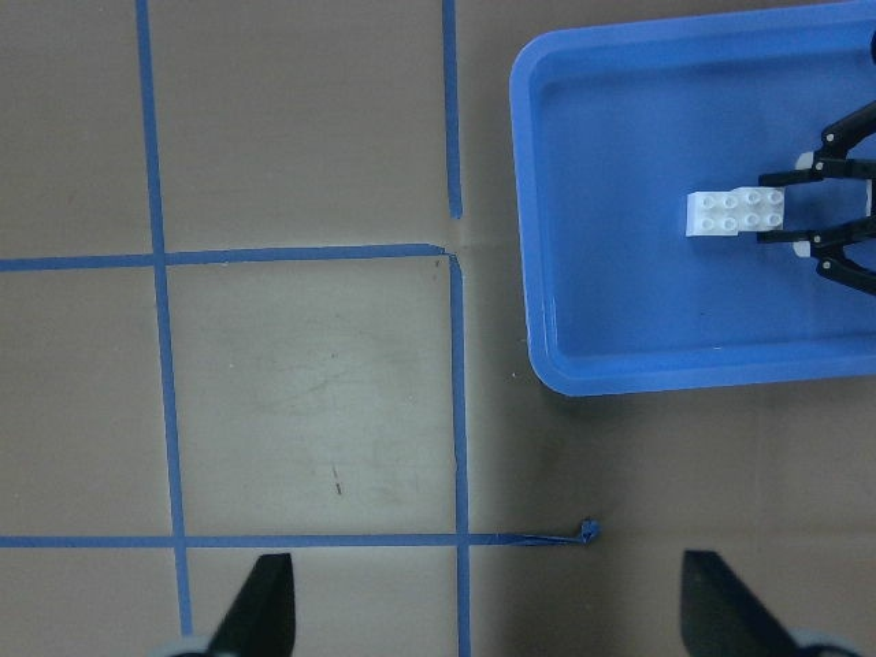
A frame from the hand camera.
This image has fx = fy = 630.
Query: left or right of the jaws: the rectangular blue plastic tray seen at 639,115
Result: Right.
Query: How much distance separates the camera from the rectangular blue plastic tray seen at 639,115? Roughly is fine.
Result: 482 millimeters.
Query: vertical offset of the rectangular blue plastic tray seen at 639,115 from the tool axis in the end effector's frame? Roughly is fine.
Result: 184 millimeters up.
